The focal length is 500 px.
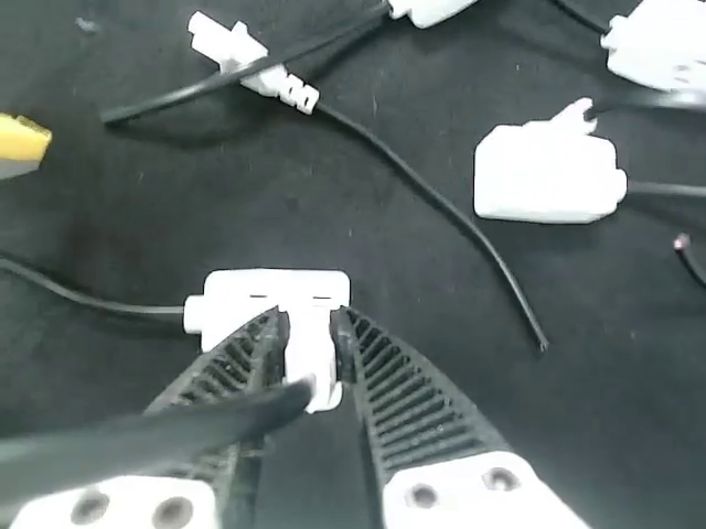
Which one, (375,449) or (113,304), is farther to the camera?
(113,304)

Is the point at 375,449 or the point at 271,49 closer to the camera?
the point at 375,449

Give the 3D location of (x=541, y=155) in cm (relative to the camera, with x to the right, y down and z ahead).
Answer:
(6.7, -3.5, 17.4)

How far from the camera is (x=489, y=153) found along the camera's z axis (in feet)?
0.61

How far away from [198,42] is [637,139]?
0.590ft

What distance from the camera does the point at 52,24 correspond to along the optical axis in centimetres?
20.2

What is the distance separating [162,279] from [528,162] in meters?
0.14

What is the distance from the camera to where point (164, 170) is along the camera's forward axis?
0.19m

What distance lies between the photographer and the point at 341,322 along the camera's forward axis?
126 millimetres

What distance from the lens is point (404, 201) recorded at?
0.20m

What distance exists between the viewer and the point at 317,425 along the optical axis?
17.9 centimetres

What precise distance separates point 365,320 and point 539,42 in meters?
0.16

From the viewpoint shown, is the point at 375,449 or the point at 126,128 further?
the point at 126,128

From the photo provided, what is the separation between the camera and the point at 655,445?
0.606 feet

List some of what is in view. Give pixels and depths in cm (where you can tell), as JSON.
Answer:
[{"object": "blocky plug", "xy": [546, 172], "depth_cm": 17.7}, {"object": "white outlet socket", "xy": [278, 301]}]

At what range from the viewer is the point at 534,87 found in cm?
20.9

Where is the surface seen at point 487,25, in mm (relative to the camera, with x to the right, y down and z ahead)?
(59, -97, 213)

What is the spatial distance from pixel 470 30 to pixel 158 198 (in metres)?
0.14
